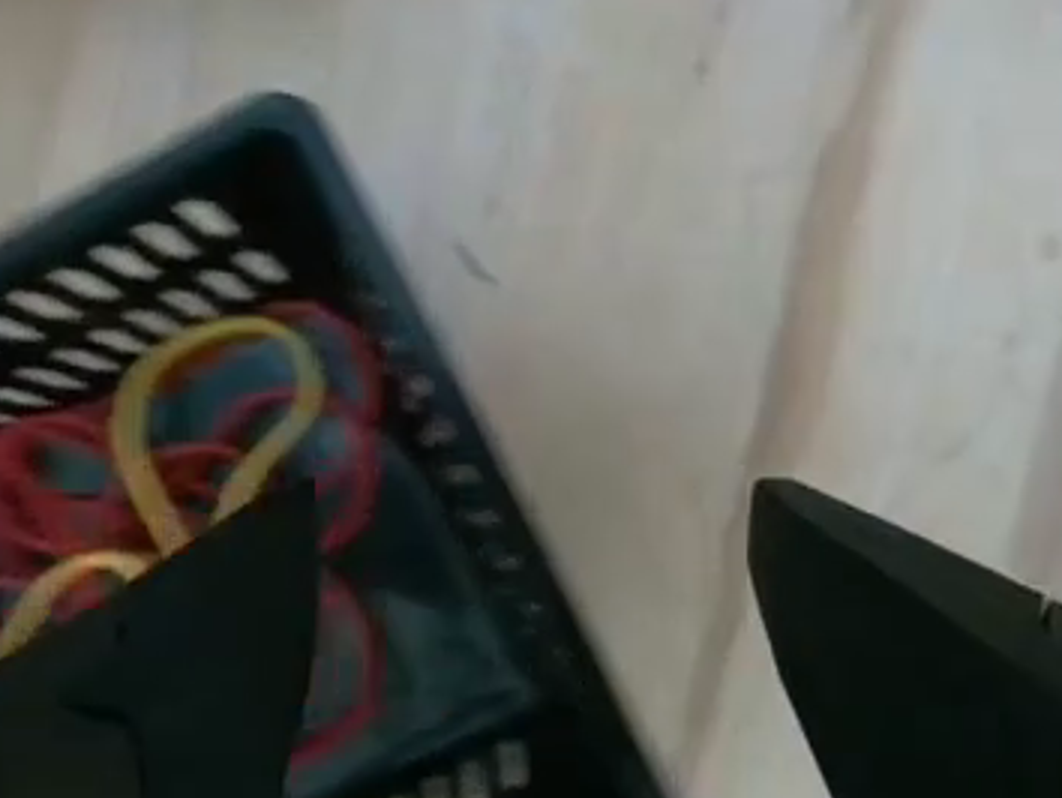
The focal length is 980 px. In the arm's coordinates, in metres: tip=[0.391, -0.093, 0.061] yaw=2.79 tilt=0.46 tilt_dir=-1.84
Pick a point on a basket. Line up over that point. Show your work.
Basket: at (226, 229)
Spot straight below the gripper: (514, 485)
Offset right in the picture ≈ -0.044 m
Offset up in the picture ≈ 0.039 m
Picture right, in the arm's axes = (cos(yaw), sin(yaw)) = (cos(2.79), sin(2.79)) = (-0.939, 0.344)
Picture up, in the arm's axes = (-sin(yaw), cos(yaw)) = (-0.344, -0.939)
Move = offset right × picture right + offset up × picture up = -0.044 × (-0.939, 0.344) + 0.039 × (-0.344, -0.939) = (0.028, -0.052) m
Goal = tip + move = (0.391, -0.093) + (0.028, -0.052) = (0.419, -0.145) m
Distance to move = √(0.028² + (-0.052)²) = 0.059 m
Lined up already (within 0.02 m)? 0.059 ≥ 0.02, so no
